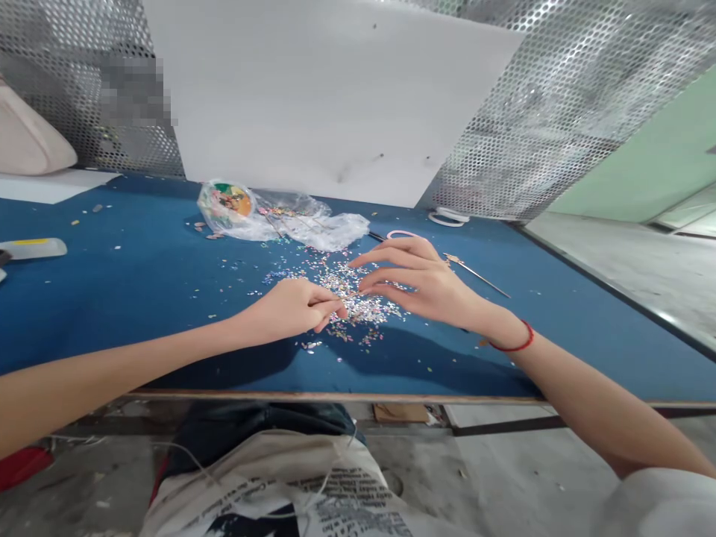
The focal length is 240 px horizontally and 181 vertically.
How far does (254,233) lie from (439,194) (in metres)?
0.55

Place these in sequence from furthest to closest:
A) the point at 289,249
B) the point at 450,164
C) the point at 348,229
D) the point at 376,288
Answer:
the point at 450,164
the point at 348,229
the point at 289,249
the point at 376,288

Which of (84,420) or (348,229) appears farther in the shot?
(84,420)

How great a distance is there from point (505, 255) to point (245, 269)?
555 millimetres

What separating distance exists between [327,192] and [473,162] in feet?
1.20

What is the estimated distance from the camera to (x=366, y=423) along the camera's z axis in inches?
36.27

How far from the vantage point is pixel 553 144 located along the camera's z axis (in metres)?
0.67

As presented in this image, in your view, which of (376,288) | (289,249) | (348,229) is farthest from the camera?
(348,229)

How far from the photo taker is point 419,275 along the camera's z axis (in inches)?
9.05

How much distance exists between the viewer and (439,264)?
0.784 feet

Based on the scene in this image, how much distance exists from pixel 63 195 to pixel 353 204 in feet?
2.06

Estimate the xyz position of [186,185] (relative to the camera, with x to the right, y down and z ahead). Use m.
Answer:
(-0.417, -0.270, 0.514)

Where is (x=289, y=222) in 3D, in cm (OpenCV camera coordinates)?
(-14.1, -12.4, 46.5)

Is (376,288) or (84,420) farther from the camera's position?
(84,420)

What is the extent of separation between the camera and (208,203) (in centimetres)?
36.1

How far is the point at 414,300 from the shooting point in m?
0.25

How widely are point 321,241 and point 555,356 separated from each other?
1.121ft

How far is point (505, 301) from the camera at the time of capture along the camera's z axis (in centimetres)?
43.4

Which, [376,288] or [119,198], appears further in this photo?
[119,198]

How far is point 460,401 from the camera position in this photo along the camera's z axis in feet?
0.87

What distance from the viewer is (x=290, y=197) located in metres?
0.55

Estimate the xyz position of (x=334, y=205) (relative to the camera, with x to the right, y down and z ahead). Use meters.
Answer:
(-0.065, -0.221, 0.628)

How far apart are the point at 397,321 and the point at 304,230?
0.28 metres
